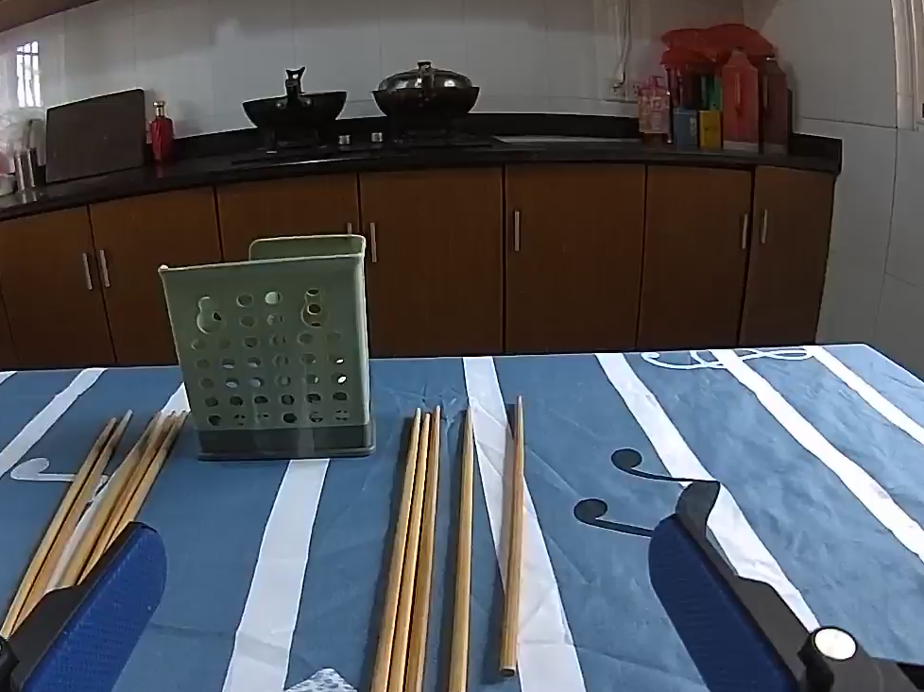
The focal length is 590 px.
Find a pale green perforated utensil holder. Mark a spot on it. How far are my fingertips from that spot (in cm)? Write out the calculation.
Where the fingertips would meet: at (414, 517), depth ≈ 12.9 cm
Pale green perforated utensil holder: at (270, 333), depth ≈ 37.0 cm
Ahead = object depth − fingertip depth = 37.0 − 12.9 = 24.1 cm
Right of the fingertips ≈ -9.1 cm
Down from the fingertips ≈ -5.2 cm
Straight-line distance = √(ahead² + right² + down²) = √(24.1² + (-9.1)² + (-5.2)²) = 26.3 cm
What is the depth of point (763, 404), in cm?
44.5
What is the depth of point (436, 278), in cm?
157.6
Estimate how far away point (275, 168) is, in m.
1.429
